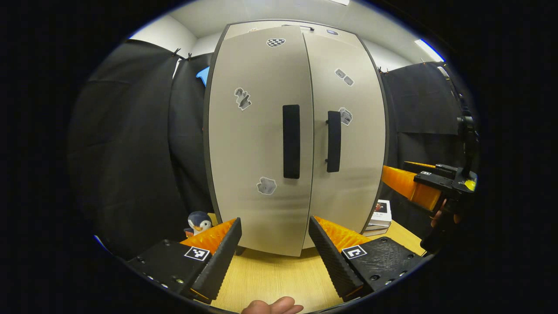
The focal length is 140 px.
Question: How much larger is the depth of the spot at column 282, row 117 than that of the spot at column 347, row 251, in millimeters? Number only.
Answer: 151

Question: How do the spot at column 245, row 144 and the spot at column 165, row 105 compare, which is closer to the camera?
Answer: spot at column 245, row 144

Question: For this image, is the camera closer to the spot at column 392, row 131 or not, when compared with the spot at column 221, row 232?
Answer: No.

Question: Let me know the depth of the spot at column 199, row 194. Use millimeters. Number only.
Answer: 696

